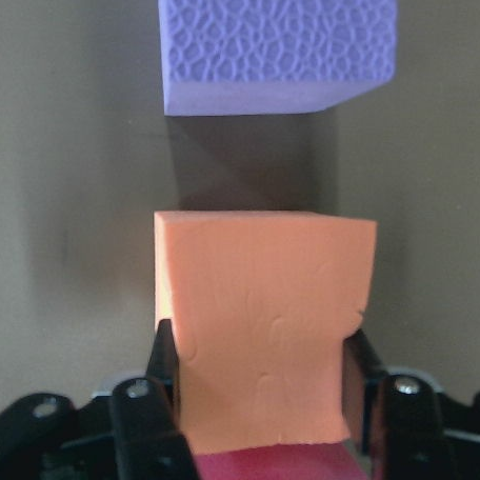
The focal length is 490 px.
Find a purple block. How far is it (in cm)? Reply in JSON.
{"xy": [255, 43], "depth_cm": 12.1}
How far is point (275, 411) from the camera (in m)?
0.137
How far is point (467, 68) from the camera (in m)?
0.199
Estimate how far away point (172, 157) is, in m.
0.184
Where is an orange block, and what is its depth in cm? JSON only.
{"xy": [262, 291], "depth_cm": 13.3}
